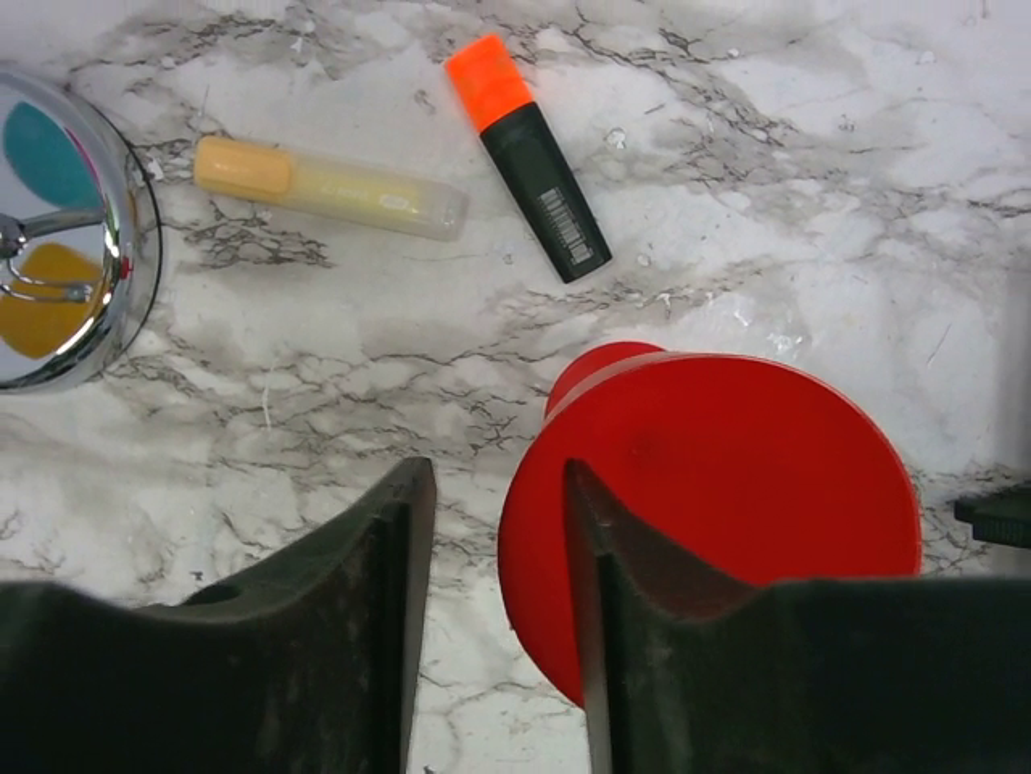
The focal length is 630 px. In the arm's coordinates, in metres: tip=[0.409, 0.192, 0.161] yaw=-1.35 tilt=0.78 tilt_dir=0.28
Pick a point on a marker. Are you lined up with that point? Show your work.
Marker: at (500, 104)
Spot straight below the gripper: (526, 406)
Offset right in the image ~ -0.008 m
Offset up in the image ~ 0.128 m
Image right, in the arm's axes = (cos(yaw), sin(yaw)) = (cos(-1.35), sin(-1.35)) = (0.219, -0.976)
Image up, in the arm's axes = (-sin(yaw), cos(yaw)) = (0.976, 0.219)
Move = offset right * image right + offset up * image up = -0.008 * (0.219, -0.976) + 0.128 * (0.976, 0.219) = (0.123, 0.036) m
Goal = tip + move = (0.409, 0.192) + (0.123, 0.036) = (0.532, 0.228) m
Distance to move = sqrt(0.123**2 + 0.036**2) = 0.128 m
Lined up (within 0.02 m)? 0.128 >= 0.02, so no
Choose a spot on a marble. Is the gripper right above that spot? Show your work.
Marble: at (803, 170)
Spot straight below the gripper: (526, 406)
Offset right in the image ~ 0.121 m
Offset up in the image ~ 0.103 m
Image right, in the arm's axes = (cos(yaw), sin(yaw)) = (cos(-1.35), sin(-1.35)) = (0.219, -0.976)
Image up, in the arm's axes = (-sin(yaw), cos(yaw)) = (0.976, 0.219)
Move = offset right * image right + offset up * image up = 0.121 * (0.219, -0.976) + 0.103 * (0.976, 0.219) = (0.127, -0.096) m
Goal = tip + move = (0.409, 0.192) + (0.127, -0.096) = (0.536, 0.096) m
Distance to move = sqrt(0.127**2 + (-0.096)**2) = 0.159 m
Lined up (within 0.02 m)? 0.159 >= 0.02, so no
